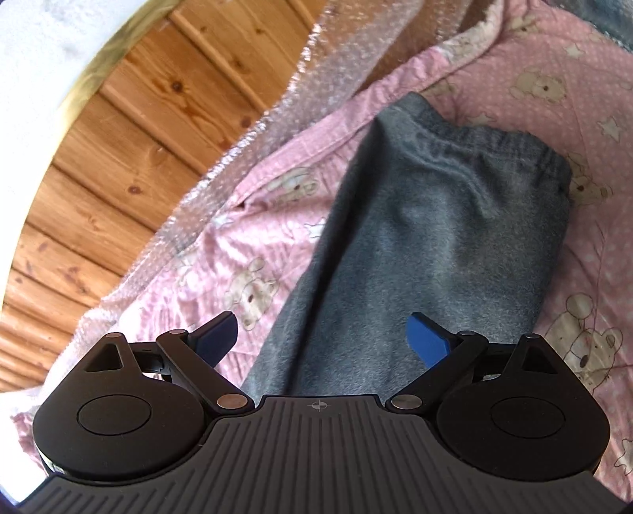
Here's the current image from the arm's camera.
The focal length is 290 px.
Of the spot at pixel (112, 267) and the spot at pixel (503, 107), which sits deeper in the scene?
The spot at pixel (112, 267).

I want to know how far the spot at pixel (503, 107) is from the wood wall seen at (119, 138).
35.6 cm.

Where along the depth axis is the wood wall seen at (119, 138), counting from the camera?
22.2 cm.

